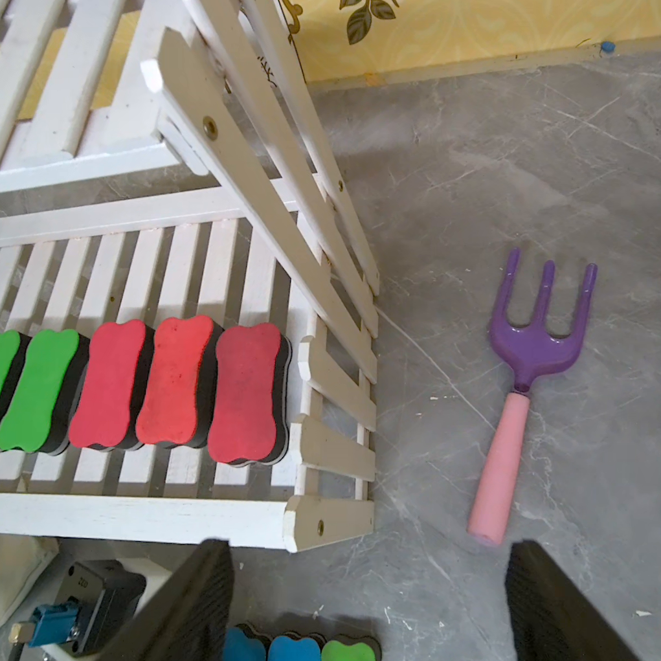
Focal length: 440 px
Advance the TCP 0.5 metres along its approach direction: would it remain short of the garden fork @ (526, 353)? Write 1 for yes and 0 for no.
0
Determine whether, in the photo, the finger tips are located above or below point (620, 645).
Above.
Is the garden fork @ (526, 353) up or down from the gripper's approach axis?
Down.
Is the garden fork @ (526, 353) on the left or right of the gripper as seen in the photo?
Right.
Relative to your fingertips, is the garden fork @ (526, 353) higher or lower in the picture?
Higher.
